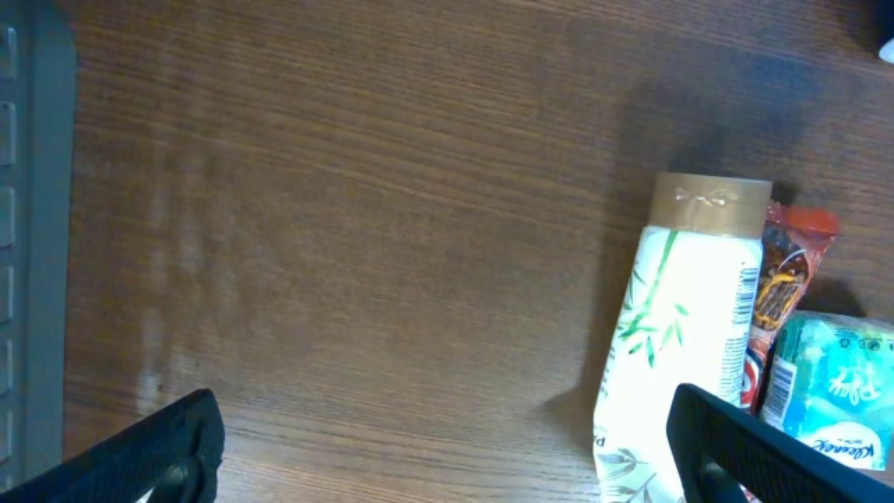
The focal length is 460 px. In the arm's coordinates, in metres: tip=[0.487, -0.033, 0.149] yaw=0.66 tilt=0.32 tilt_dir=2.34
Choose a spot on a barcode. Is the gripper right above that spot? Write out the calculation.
Barcode: at (749, 274)
Going straight down, the gripper lands at: (456, 273)
Error right in the image ~ 0.128 m
Error up in the image ~ 0.010 m
Image right, in the arm's axes = (cos(yaw), sin(yaw)) = (cos(0.66), sin(0.66)) = (0.790, 0.613)
Image up, in the arm's axes = (-sin(yaw), cos(yaw)) = (-0.613, 0.790)
Move = error right * image right + error up * image up = 0.128 * (0.790, 0.613) + 0.010 * (-0.613, 0.790) = (0.095, 0.086) m
Target = tip + move = (0.487, -0.033) + (0.095, 0.086) = (0.582, 0.053) m
Distance to move = sqrt(0.095**2 + 0.086**2) = 0.128 m
Lined up (within 0.02 m)? 0.128 >= 0.02, so no
